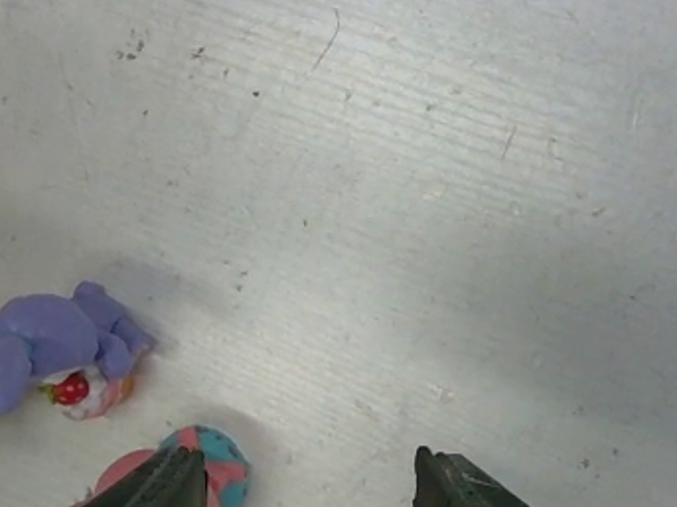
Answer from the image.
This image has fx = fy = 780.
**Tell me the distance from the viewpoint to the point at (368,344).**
26.9 centimeters.

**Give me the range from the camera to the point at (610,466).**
25.3 centimeters.

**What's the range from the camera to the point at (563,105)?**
25.1 centimeters.

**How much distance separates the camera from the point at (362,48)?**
26.5 centimeters.

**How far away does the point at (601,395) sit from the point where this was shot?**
25.2 centimeters.

